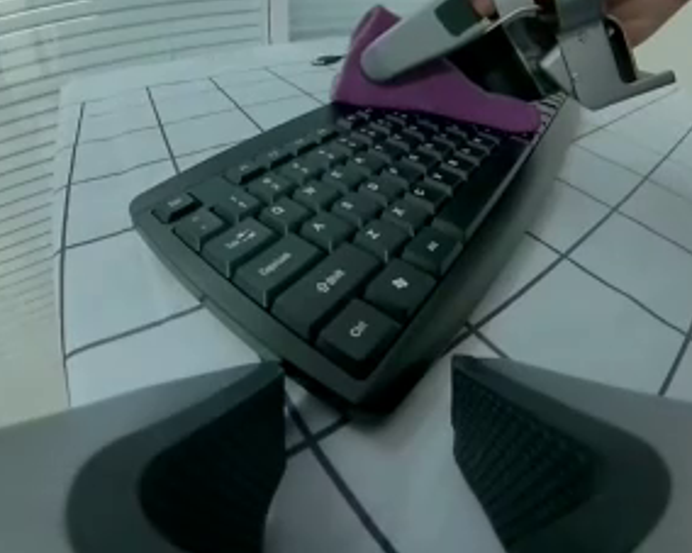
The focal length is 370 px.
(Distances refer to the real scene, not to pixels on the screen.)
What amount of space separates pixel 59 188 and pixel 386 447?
24.4 centimetres

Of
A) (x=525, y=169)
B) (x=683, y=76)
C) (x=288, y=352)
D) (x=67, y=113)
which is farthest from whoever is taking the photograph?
(x=683, y=76)

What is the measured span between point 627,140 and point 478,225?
0.246 m

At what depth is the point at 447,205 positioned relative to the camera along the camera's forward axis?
0.161 metres

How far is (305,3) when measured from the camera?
1.652 feet

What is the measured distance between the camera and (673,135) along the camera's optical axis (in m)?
0.282

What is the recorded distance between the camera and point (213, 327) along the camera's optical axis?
140mm

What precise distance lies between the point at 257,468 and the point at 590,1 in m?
0.220

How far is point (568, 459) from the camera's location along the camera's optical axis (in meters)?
0.058

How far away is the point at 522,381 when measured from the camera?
0.269 ft

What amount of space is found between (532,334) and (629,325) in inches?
1.82

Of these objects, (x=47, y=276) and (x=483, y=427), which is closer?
(x=483, y=427)

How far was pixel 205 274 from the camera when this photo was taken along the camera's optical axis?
0.132 meters

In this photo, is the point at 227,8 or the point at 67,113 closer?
the point at 67,113

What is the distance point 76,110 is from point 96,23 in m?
0.179

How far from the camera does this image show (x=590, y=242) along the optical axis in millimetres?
170

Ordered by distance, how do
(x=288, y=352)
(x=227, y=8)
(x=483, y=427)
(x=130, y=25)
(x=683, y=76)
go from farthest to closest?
(x=683, y=76)
(x=227, y=8)
(x=130, y=25)
(x=288, y=352)
(x=483, y=427)

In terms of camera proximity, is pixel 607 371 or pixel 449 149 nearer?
pixel 607 371

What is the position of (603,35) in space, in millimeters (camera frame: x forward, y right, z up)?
(132, 131, 116)

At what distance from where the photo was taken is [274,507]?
97mm

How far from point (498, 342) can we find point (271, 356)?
80 mm

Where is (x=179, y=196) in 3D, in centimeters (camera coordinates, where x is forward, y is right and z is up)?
(15.6, -7.6, 3.3)

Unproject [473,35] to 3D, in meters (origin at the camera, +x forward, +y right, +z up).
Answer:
(0.159, 0.068, 0.126)
